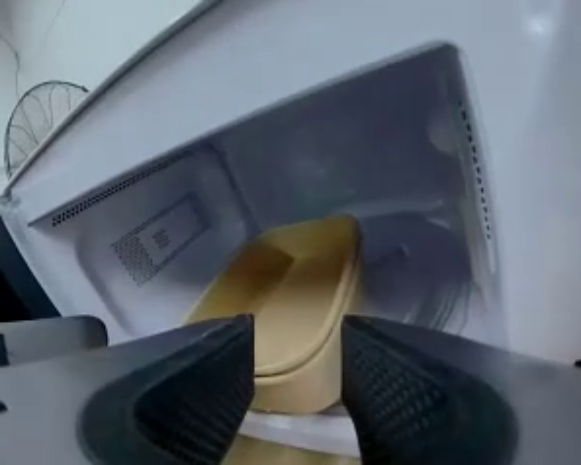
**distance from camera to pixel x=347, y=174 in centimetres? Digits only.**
36.3

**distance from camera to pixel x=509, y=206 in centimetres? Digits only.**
6.5

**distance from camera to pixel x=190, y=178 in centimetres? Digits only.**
38.3

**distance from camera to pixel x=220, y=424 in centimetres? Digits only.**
9.7

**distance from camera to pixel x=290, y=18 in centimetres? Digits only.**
5.7

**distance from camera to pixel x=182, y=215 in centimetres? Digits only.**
37.3

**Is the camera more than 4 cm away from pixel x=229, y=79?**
Yes

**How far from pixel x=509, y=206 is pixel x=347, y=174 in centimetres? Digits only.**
30.5

